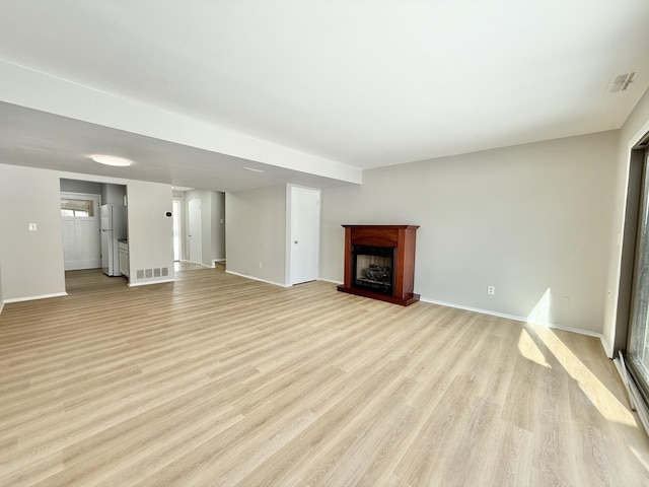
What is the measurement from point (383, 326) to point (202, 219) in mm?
6713

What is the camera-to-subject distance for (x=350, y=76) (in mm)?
2012

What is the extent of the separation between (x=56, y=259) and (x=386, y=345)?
5.53m

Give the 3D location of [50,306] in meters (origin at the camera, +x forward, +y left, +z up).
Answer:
(3.95, 4.04, -0.93)

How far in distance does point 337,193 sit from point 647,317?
4552mm

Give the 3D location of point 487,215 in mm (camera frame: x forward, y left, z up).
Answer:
(3875, -2349, 402)

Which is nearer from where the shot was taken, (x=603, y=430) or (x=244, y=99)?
(x=603, y=430)

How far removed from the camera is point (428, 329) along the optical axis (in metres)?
3.31

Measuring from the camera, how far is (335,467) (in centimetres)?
141

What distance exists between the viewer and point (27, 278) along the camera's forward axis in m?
4.29

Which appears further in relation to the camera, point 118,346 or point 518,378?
point 118,346

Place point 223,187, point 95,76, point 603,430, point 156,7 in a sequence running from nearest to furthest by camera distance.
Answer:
point 156,7 < point 603,430 < point 95,76 < point 223,187

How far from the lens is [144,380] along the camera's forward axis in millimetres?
2139

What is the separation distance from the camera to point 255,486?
1285 mm

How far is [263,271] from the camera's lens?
6.02 metres

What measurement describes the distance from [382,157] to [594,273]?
3.08 meters

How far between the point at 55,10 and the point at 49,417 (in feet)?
7.80

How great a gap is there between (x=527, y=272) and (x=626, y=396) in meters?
1.78

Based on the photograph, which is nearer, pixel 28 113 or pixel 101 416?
pixel 101 416

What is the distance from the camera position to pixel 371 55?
1765mm

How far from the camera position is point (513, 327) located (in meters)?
3.41

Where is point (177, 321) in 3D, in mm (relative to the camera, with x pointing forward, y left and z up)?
(3457, 1887, -999)

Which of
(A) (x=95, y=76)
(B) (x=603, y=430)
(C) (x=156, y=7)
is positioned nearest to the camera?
(C) (x=156, y=7)
